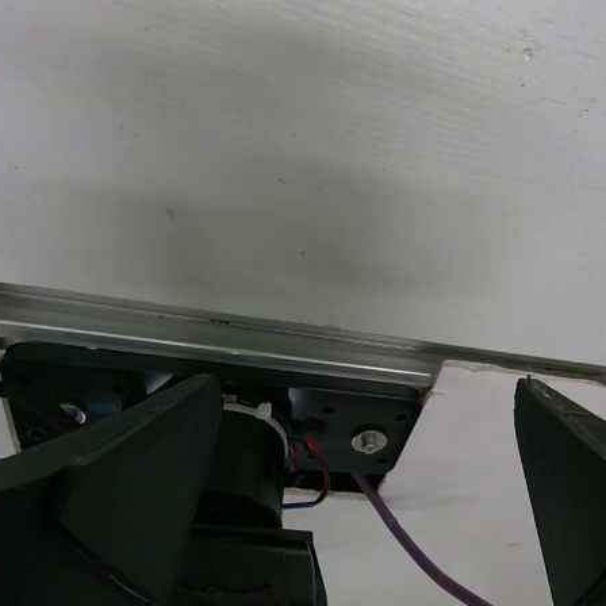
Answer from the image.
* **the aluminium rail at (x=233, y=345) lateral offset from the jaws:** left by 66 mm
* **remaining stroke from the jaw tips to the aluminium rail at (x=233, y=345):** 70 mm
